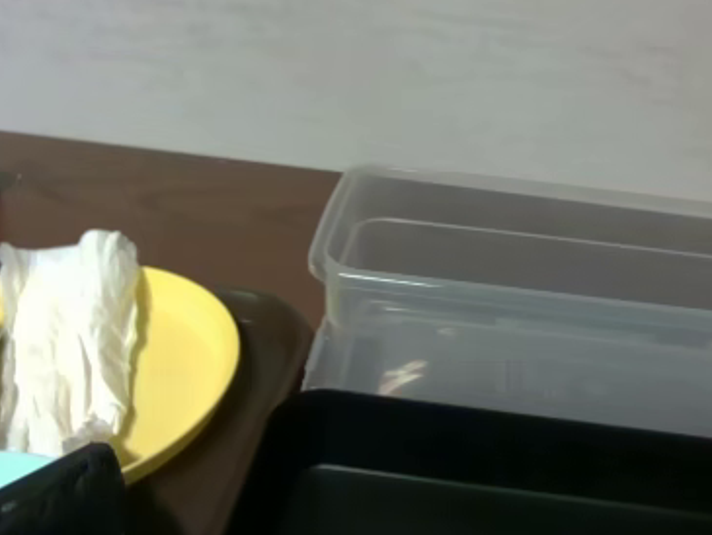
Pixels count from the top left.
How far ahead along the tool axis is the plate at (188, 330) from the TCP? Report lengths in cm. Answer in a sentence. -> The approach depth from the fingertips to the plate at (188, 330) is about 24.5 cm.
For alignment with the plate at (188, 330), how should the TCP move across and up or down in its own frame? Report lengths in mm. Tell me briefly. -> Move 140 mm to the left and 112 mm down.
